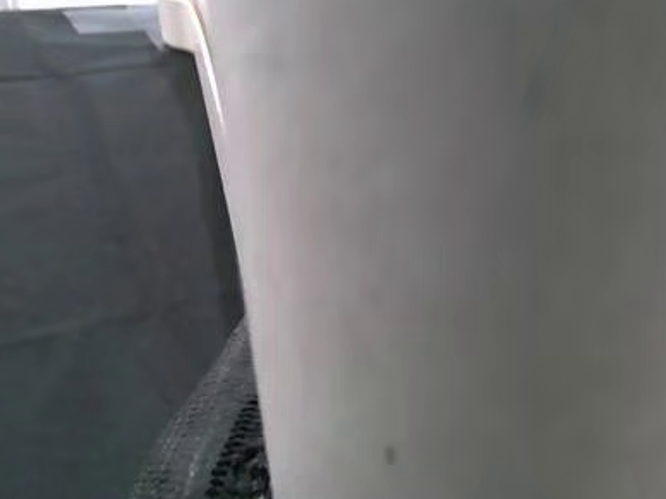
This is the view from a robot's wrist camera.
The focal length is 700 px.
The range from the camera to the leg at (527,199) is 2.1 inches.
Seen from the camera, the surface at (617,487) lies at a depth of 2.5 inches.
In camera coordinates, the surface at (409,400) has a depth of 2.4 inches.
